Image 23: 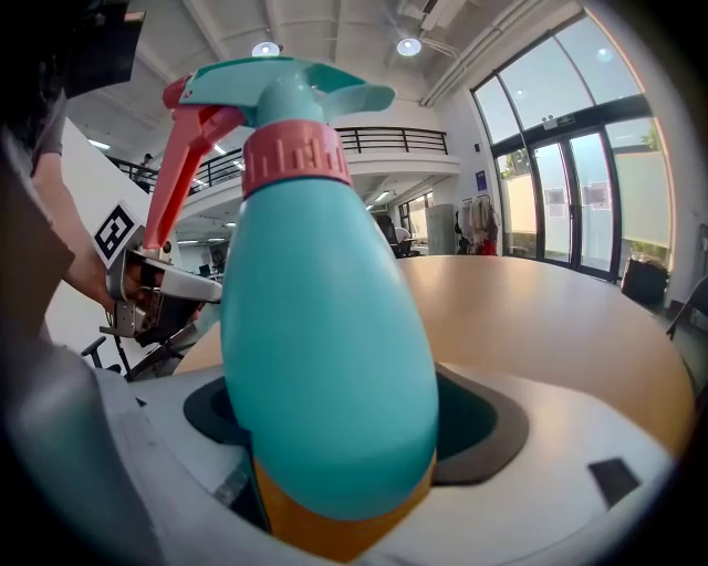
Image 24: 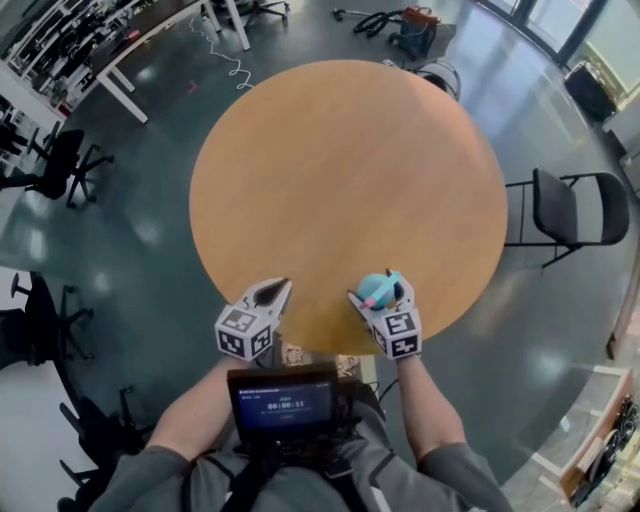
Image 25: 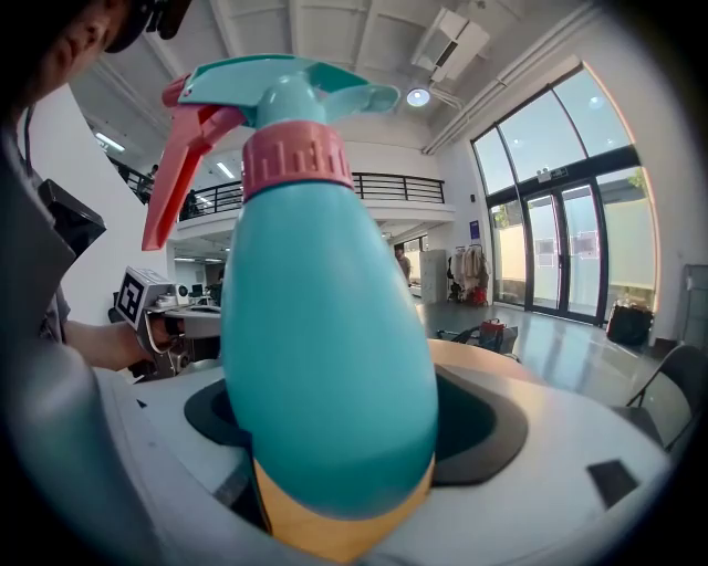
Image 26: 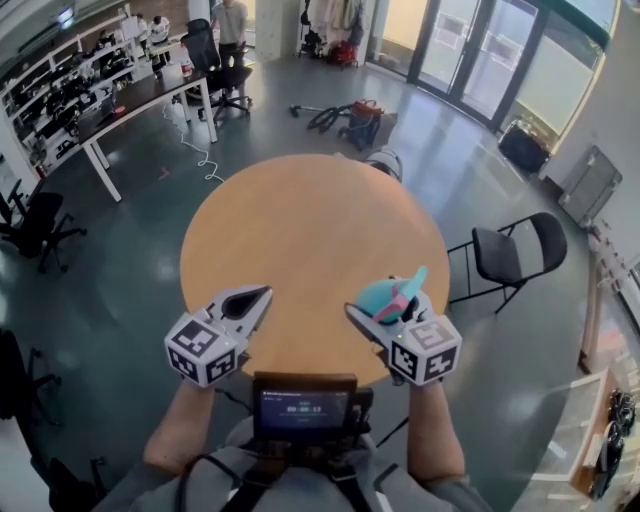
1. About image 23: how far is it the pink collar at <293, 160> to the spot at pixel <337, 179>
0.05 metres
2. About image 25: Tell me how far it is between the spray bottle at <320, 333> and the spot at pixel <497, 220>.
4.64 metres
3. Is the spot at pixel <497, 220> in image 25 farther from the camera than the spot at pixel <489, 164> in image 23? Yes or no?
yes
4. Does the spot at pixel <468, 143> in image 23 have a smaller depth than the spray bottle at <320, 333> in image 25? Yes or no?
no
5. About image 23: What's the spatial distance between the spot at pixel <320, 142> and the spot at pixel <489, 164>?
4.49 metres
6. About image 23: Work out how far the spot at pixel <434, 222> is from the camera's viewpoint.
4.39 metres
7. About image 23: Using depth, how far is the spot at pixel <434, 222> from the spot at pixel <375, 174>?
2.27 metres
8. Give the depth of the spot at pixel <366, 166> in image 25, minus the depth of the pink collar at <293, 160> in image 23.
3.65 metres
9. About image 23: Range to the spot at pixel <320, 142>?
0.15 metres
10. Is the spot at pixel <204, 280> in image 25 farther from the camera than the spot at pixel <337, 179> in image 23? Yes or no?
yes
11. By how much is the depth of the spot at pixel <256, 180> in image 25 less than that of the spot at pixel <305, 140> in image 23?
0.06 metres
